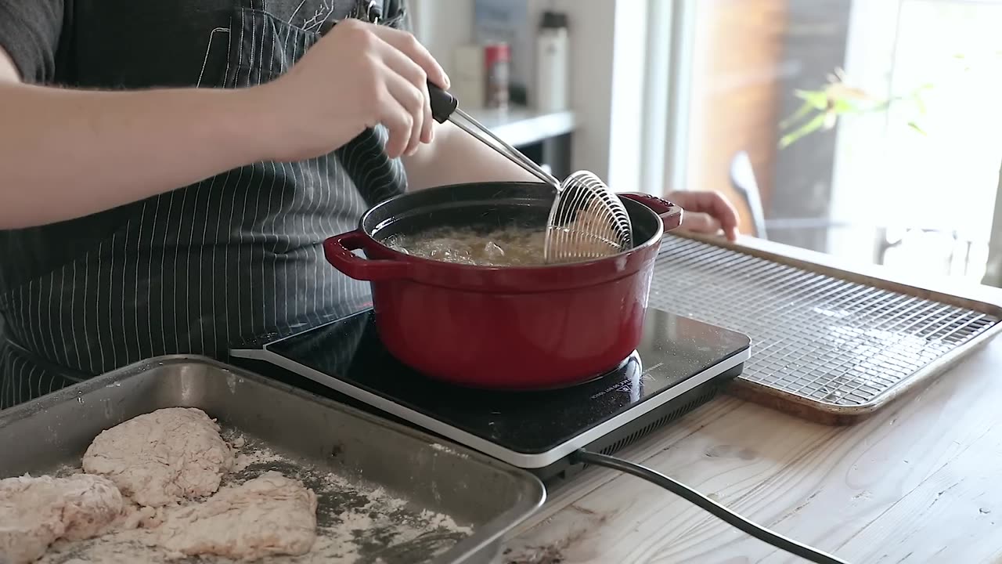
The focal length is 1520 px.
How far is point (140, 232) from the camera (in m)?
1.42
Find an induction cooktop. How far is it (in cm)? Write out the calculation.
Position in the image: (523, 417)
Endpoints: (235, 356), (740, 372)
Apparent size = sqrt((740 - 235)**2 + (372 - 356)**2) = 505 px
Actual size ~ 42.3 cm
Depth = focal length * actual size / apparent size = 1520 * 42.3 / 505 = 127.3 cm
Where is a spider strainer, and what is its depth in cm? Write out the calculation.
Position in the image: (572, 200)
Endpoints: (428, 88), (626, 249)
Apparent size = sqrt((626 - 428)**2 + (249 - 88)**2) = 255 px
Actual size ~ 21.9 cm
Depth = focal length * actual size / apparent size = 1520 * 21.9 / 255 = 130.5 cm
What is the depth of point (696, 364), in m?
1.32
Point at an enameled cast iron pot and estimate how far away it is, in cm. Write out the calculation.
Position in the image: (507, 297)
Endpoints: (326, 258), (645, 306)
Apparent size = sqrt((645 - 326)**2 + (306 - 258)**2) = 323 px
Actual size ~ 26.2 cm
Depth = focal length * actual size / apparent size = 1520 * 26.2 / 323 = 123.3 cm
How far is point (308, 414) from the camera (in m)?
1.23
